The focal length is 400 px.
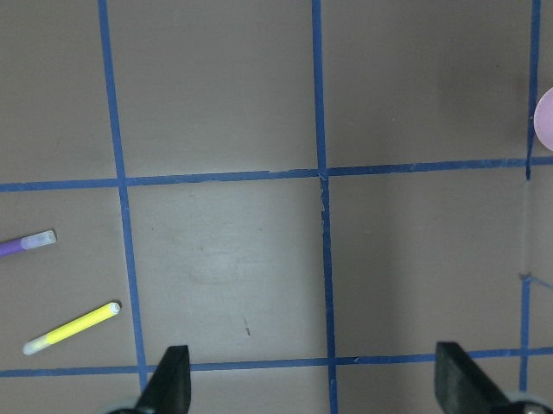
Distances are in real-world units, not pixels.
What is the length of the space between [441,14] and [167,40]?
30.9cm

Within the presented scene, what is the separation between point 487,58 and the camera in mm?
452

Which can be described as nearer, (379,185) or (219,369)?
(379,185)

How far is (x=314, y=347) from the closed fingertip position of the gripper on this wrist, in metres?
0.37

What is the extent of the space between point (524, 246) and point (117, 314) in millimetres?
506

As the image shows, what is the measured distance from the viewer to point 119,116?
0.47 metres

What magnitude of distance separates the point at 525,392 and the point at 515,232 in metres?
0.21

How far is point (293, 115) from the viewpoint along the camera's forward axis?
46.5cm

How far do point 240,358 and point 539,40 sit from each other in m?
0.52

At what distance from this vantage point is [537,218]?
47.6 cm

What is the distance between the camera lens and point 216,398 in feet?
1.70

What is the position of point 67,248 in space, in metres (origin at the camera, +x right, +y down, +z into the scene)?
(-0.259, 0.050, 0.492)

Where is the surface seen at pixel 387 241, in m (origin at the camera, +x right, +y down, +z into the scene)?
(0.131, 0.040, 0.484)

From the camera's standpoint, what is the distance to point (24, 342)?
0.51 meters

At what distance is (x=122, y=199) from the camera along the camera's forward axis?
18.98 inches

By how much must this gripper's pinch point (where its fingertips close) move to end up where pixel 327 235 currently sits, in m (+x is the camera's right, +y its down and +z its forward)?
(0.046, -0.024, 0.324)

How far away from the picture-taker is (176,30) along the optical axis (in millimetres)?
454

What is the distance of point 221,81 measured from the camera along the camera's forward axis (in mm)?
461

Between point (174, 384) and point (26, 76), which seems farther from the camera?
point (26, 76)

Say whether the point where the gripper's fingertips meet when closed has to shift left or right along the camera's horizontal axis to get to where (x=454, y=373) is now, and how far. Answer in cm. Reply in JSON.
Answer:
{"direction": "right", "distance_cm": 4.4}

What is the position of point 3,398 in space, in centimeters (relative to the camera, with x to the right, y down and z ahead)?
(-36.1, 25.1, 52.3)

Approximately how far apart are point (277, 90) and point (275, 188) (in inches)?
4.48

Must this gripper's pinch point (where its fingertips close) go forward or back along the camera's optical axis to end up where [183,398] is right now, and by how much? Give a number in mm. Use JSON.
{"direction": "back", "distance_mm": 24}

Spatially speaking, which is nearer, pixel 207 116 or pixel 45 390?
pixel 207 116

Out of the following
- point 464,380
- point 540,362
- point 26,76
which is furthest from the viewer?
point 540,362

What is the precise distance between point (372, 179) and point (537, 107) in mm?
201

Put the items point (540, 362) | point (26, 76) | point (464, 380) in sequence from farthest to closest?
point (540, 362)
point (26, 76)
point (464, 380)
